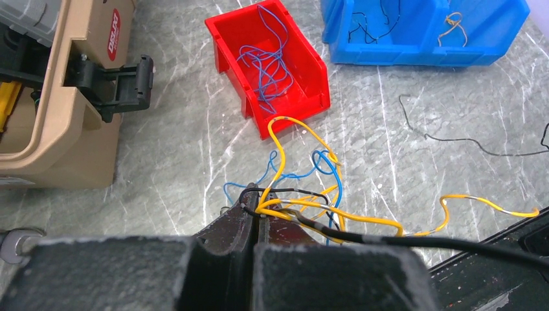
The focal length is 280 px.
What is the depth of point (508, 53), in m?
0.556
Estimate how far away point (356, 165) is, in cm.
43.3
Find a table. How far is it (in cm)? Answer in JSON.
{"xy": [175, 142], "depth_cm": 40.7}
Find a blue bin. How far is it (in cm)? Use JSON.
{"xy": [414, 50], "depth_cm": 45.2}
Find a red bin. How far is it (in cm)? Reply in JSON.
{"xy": [300, 109], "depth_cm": 40.4}
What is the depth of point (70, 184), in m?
0.328
